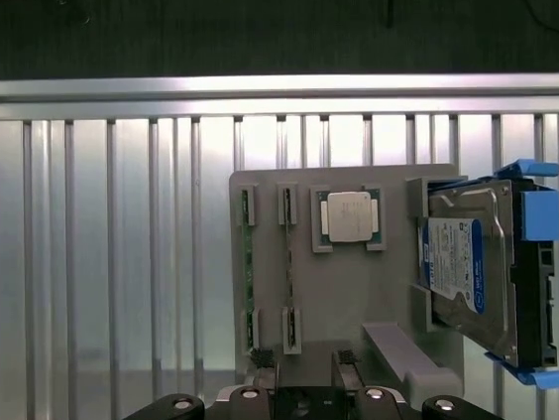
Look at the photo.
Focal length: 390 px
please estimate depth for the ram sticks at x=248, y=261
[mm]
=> 339 mm
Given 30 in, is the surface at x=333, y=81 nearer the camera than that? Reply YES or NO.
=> YES
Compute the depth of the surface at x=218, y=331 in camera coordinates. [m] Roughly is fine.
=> 0.36 m
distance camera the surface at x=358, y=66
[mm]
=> 1216 mm
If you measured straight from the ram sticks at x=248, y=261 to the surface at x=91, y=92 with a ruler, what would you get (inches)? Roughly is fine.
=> 8 in
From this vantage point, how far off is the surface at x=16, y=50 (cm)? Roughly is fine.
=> 122 cm
